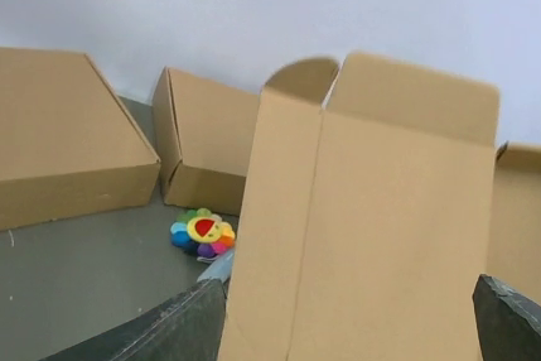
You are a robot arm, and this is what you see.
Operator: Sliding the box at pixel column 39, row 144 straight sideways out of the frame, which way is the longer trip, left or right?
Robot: right
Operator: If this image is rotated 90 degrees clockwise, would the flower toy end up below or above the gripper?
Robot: above
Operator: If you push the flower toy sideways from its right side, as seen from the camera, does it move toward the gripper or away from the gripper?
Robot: away from the gripper
